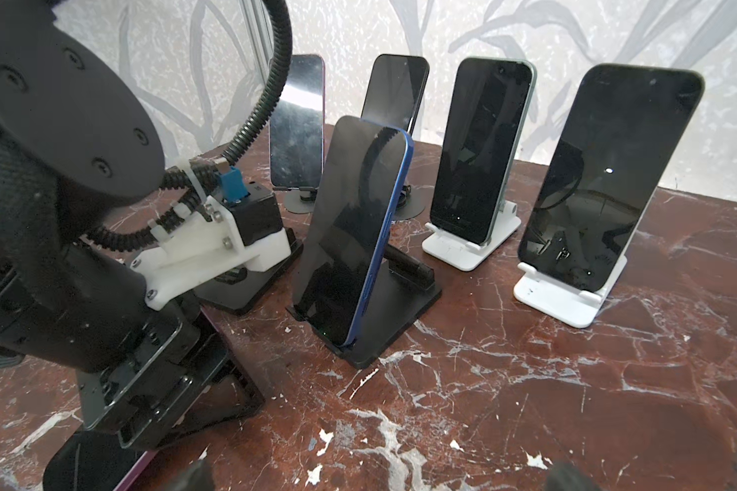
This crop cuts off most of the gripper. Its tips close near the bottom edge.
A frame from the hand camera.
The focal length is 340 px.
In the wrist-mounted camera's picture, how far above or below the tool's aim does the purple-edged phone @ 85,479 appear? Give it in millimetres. 114 down
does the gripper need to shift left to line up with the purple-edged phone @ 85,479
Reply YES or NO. YES
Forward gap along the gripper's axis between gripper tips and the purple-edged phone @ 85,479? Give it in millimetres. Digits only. 77
